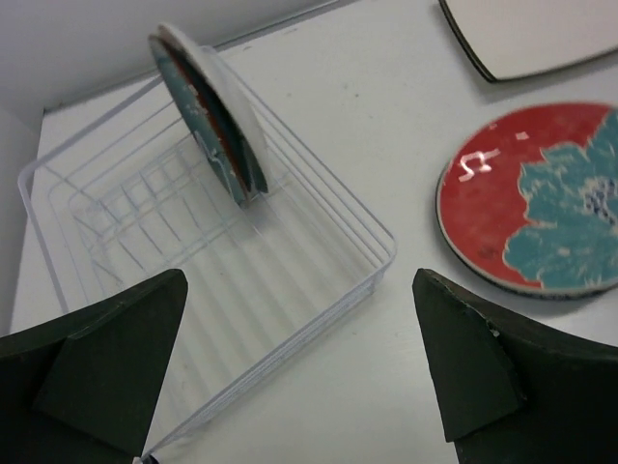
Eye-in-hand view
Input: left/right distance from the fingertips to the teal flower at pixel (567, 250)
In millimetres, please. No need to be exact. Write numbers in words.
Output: right two hundred sixty-four millimetres
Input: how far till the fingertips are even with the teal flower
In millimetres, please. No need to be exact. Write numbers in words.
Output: one hundred forty-six millimetres
